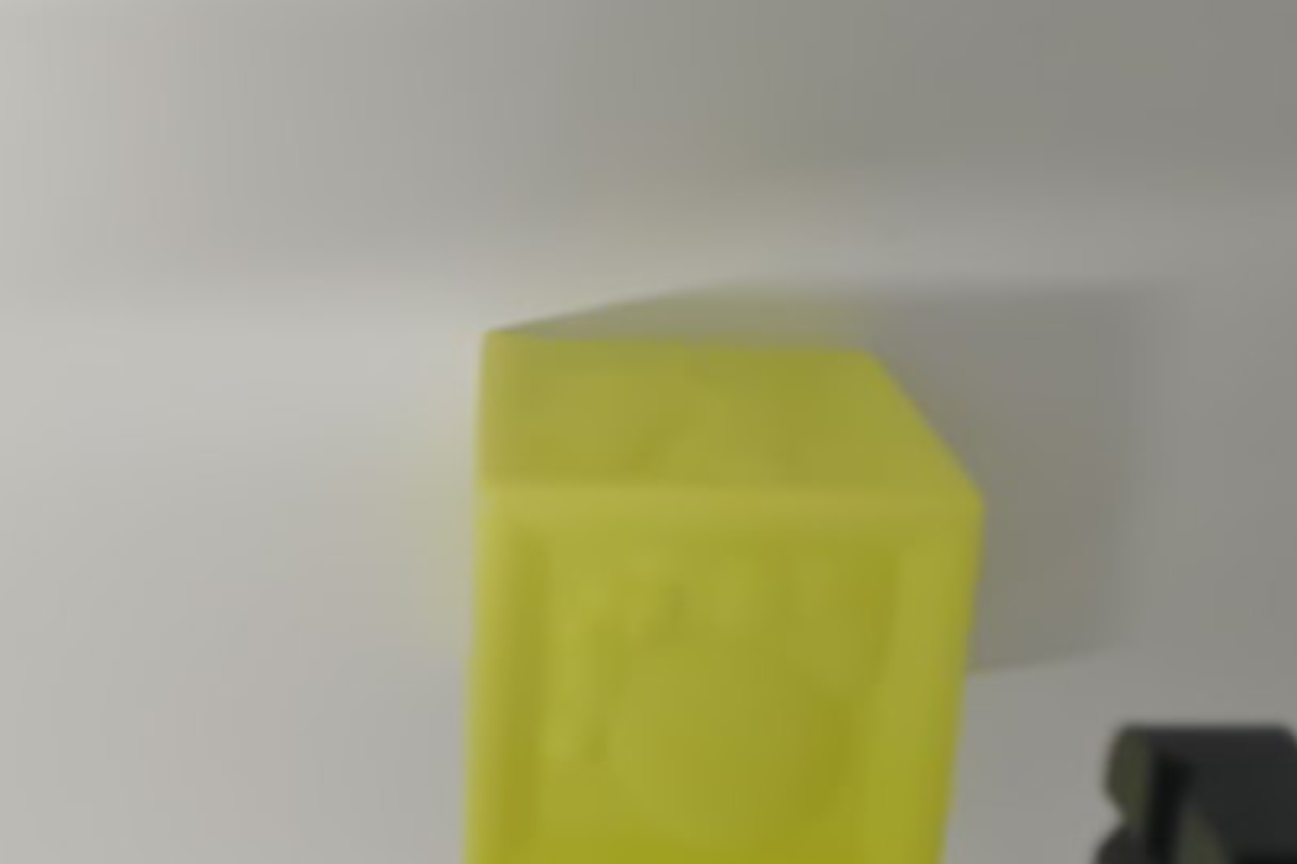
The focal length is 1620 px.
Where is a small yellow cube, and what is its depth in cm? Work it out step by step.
Position in the image: (727, 557)
Edge pixels: (477, 619), (967, 644)
Size in pixels = √((967 − 477)² + (644 − 619)²) = 491 px
Actual size ≈ 5.3 cm
Distance from the camera = focal length × actual size ÷ size in pixels = 1620 × 5.3 ÷ 491 = 17.5 cm
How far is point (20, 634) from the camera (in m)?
0.24
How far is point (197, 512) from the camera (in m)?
0.23
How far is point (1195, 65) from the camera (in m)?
0.21
